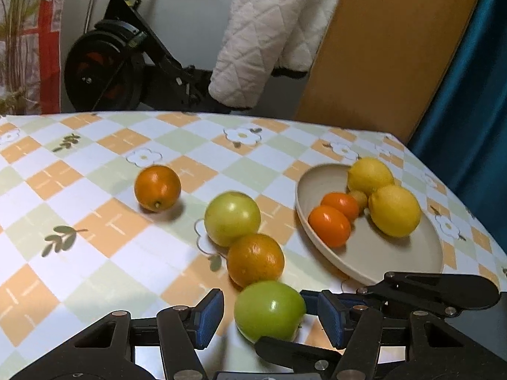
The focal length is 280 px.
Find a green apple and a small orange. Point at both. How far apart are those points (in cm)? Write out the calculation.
Green apple: at (268, 307), depth ≈ 16.3 cm
Small orange: at (330, 224), depth ≈ 24.8 cm
Offset in the image plane ≈ 7.6 cm
Depth offset = 24.8 − 16.3 = 8.5 cm
Total distance = √(offset in the image plane² + depth offset²) = √(7.6² + 8.5²) = 11.4 cm
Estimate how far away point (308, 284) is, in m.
0.237
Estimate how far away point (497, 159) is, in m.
0.469
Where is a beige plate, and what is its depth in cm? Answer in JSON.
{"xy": [369, 254], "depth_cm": 27.9}
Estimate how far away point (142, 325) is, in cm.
9.6
